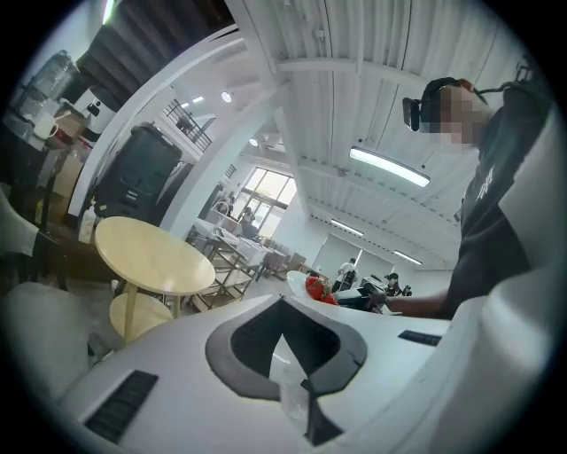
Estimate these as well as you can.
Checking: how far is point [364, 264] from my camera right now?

407.7 centimeters

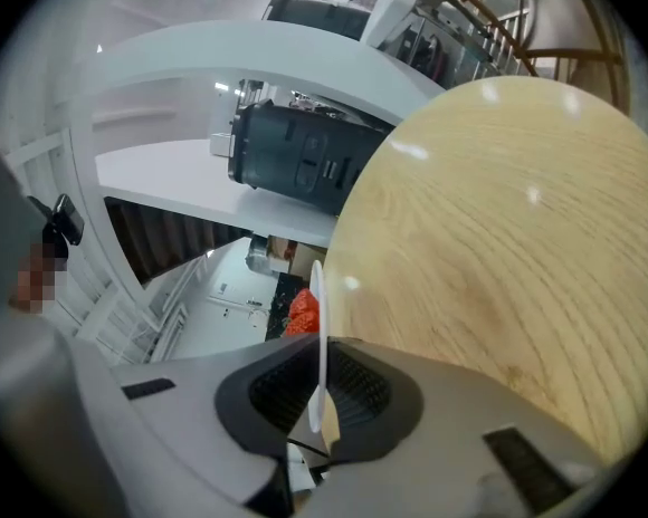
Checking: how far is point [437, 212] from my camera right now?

14.4 centimeters

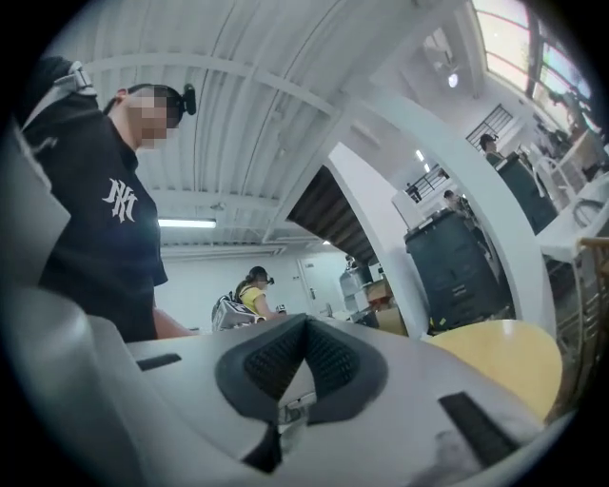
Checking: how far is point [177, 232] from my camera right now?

229.8 centimeters

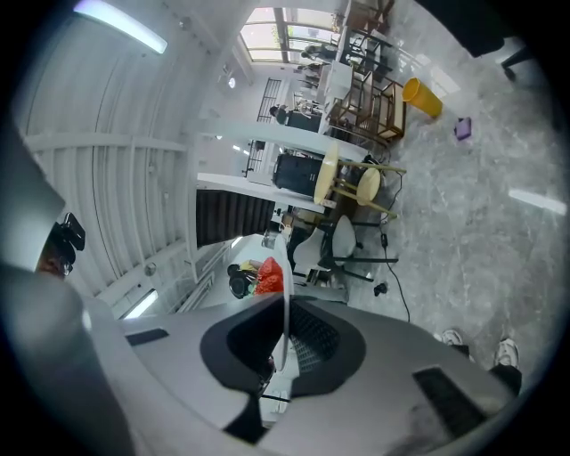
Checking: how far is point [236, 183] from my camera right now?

243.9 centimeters

